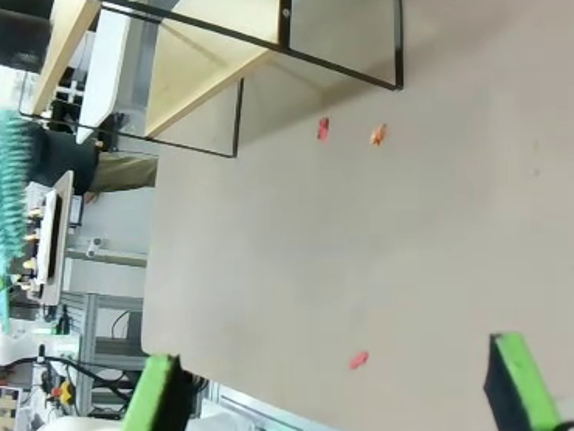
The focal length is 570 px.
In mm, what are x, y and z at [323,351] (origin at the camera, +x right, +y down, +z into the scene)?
(46, 168, 684)

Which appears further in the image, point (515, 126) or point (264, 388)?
point (264, 388)

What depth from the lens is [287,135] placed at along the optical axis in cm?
85.1

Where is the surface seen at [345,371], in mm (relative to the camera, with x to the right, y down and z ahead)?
(68, 181, 635)

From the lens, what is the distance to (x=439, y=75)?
56.8 cm

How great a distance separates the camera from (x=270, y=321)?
2.659 feet

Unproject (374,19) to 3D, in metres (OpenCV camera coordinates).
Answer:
(0.114, -0.249, 0.685)

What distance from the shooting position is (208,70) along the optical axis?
66.9cm

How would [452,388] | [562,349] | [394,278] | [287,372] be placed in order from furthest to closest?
[287,372], [394,278], [452,388], [562,349]

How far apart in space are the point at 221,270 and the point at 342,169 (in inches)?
14.81

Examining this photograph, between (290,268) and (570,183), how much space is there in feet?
1.460

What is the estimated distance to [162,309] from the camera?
1.246 meters

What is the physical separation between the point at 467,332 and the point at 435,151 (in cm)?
18.7

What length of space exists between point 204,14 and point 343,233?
1.060 feet

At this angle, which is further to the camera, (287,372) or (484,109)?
(287,372)

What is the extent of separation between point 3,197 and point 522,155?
795mm

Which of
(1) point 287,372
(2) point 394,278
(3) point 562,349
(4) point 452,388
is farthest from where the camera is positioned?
(1) point 287,372

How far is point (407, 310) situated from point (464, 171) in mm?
152

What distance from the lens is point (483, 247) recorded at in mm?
485

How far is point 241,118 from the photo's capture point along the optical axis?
1.020 meters

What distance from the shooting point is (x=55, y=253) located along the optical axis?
229.0cm

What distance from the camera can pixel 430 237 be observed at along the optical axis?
54.8cm

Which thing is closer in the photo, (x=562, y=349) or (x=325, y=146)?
(x=562, y=349)
